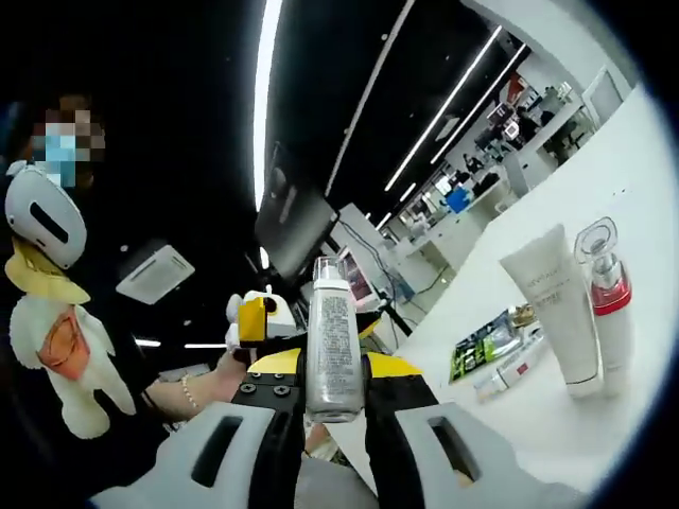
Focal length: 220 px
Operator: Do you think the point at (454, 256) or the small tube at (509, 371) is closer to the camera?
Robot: The small tube at (509, 371)
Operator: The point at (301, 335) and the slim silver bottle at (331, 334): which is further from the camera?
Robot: The point at (301, 335)
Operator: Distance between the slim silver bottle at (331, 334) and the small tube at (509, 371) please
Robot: Approximately 26.3 centimeters
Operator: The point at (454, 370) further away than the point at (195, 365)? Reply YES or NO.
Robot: NO
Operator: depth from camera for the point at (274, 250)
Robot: Approximately 107.6 centimeters
